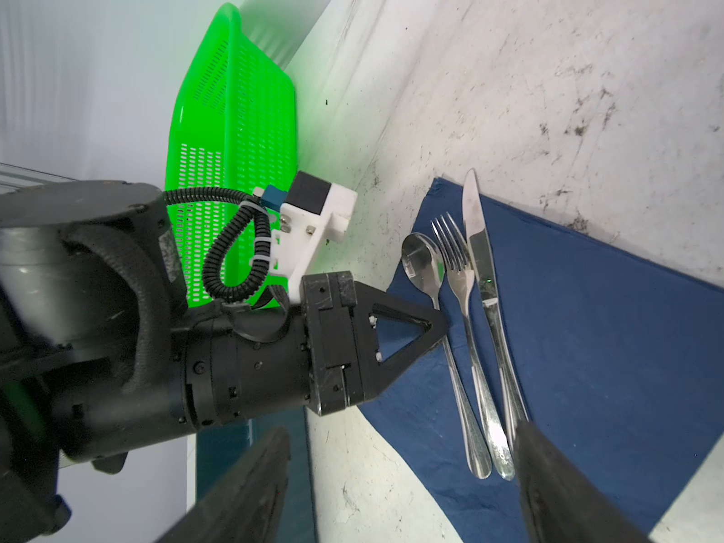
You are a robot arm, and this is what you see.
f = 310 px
1. If the camera were rotated 180 degrees about its viewing axis, would the knife seen at (x=477, y=236) appear to the right of the gripper? Return JSON.
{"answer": "no"}
2. If air were blown at the dark navy paper napkin seen at (x=602, y=331) from the photo's middle outward, which way would the dark navy paper napkin seen at (x=602, y=331) be pushed, right or left? Return JSON.
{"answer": "right"}
